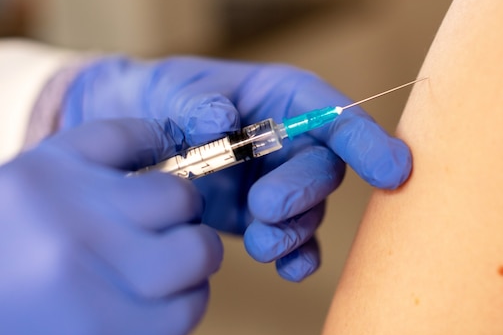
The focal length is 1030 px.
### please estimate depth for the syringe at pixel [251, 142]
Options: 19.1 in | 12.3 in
12.3 in

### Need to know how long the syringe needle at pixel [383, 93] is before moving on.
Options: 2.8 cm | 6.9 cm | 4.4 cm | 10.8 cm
2.8 cm

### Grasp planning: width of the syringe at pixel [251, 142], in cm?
0.9 cm.

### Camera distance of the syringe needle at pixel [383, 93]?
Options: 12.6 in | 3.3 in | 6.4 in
12.6 in

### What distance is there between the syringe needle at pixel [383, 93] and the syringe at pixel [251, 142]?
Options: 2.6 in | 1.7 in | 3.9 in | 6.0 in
1.7 in

